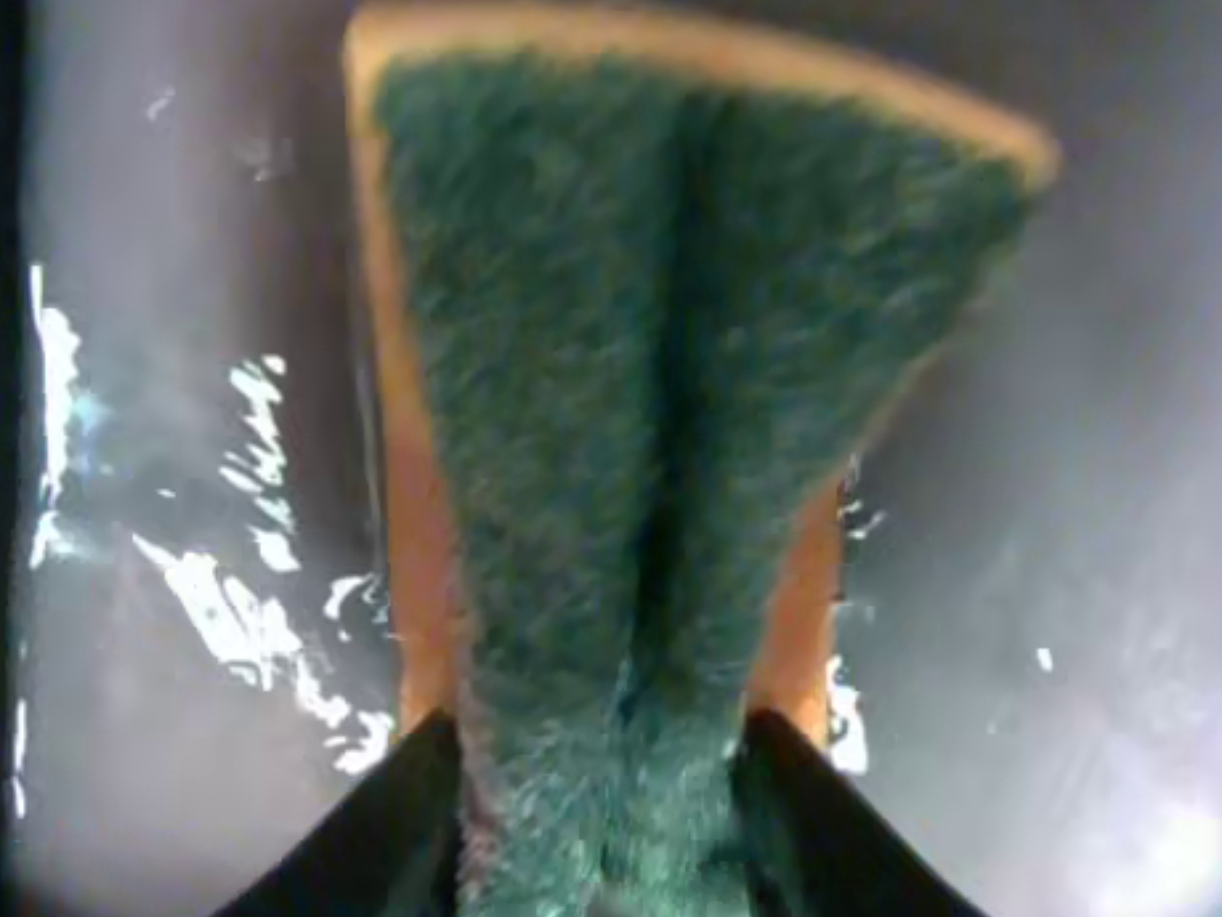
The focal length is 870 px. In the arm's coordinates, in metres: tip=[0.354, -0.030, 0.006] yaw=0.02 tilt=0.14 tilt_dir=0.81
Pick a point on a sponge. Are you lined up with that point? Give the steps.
Sponge: pixel (692, 208)
Where the gripper would land: (601, 753)
Error right in the image ≈ 0.009 m
Error up in the image ≈ 0.058 m
Image right, in the arm's axes = (cos(yaw), sin(yaw)) = (cos(0.02), sin(0.02)) = (1.000, 0.020)
Image up, in the arm's axes = (-sin(yaw), cos(yaw)) = (-0.020, 1.000)
Move = error right × image right + error up × image up = 0.009 × (1.000, 0.020) + 0.058 × (-0.020, 1.000) = (0.008, 0.058) m
Goal = tip + move = (0.354, -0.030) + (0.008, 0.058) = (0.362, 0.028) m
Distance to move = √(0.008² + 0.058²) = 0.059 m
Lined up (within 0.02 m)? 0.059 ≥ 0.02, so no
